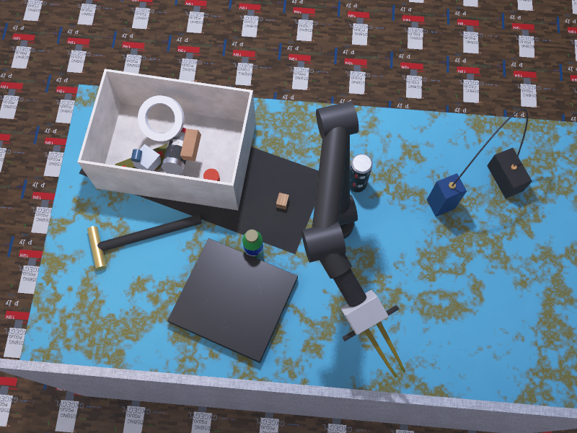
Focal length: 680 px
The range from the camera to the block at 148,159 is 1.70 m.
In the comparison between the box at 190,144 and the spot at 332,205, the closer to the camera is the spot at 332,205.
The spot at 278,63 is more remote from the camera than the hammer at 133,237 by 0.92 m.
Between the spot at 484,3 and the spot at 161,190, the one that comes first in depth is the spot at 161,190.
The depth at the spot at 107,225 is 1.75 m.
The distance separating the box at 190,144 and the block at 148,159 is roughly 0.12 m.
The range from the camera to the spot at 532,53 is 2.65 m.
